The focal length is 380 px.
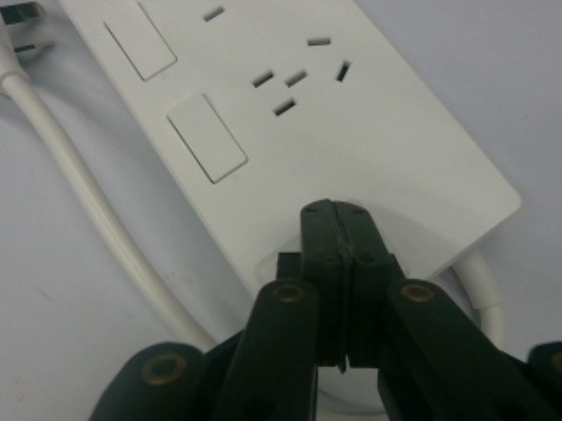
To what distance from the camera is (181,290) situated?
14.0cm

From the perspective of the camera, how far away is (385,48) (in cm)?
12.7

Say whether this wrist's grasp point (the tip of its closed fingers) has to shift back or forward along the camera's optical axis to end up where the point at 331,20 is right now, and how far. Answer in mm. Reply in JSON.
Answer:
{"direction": "forward", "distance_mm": 19}

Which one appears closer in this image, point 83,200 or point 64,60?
point 83,200

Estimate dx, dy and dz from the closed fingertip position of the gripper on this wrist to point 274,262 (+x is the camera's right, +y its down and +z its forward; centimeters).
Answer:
(-1.6, 0.9, 0.1)

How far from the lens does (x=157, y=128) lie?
0.13 meters

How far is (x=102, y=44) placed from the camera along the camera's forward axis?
135mm

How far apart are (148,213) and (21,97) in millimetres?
56

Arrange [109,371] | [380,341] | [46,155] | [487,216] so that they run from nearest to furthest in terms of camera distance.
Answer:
[380,341]
[487,216]
[109,371]
[46,155]

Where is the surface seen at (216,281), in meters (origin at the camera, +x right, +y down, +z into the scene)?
(-0.023, 0.026, 0.140)

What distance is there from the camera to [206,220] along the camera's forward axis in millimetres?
118

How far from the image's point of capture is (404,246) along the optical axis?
11.1cm

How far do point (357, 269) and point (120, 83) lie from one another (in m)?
0.11

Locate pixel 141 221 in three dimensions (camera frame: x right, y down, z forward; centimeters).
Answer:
(-5.3, 0.4, 14.7)

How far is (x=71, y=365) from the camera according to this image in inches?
5.39

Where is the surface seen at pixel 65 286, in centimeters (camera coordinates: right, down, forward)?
(-7.9, 2.8, 14.4)

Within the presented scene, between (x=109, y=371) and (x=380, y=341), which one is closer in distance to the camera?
(x=380, y=341)

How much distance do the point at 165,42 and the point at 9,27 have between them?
0.08 metres

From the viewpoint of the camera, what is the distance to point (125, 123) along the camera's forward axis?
0.16 metres

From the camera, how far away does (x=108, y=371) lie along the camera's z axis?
0.444 feet

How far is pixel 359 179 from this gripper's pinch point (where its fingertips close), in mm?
20

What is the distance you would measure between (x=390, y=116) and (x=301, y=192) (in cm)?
3.8

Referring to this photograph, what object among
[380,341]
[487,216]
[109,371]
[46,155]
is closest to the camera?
[380,341]

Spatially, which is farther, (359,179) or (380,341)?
(359,179)

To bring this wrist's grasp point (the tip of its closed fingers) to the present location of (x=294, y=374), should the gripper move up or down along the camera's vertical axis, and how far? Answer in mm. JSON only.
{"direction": "down", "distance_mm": 17}
